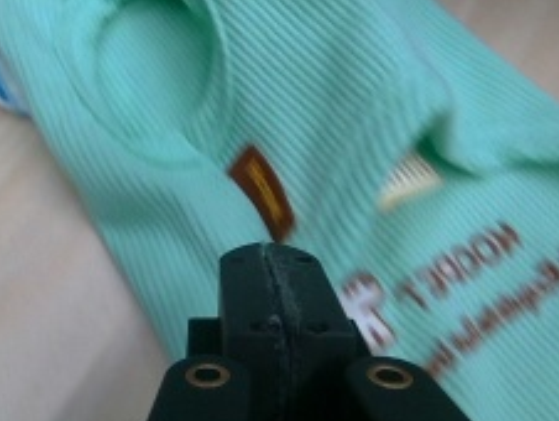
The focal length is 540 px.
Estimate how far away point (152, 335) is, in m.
0.150
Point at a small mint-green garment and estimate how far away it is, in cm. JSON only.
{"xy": [542, 278], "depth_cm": 15.9}
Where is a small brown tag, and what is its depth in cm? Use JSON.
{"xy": [251, 174], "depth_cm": 16.3}
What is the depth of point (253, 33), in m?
0.167
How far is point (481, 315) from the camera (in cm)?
15.4
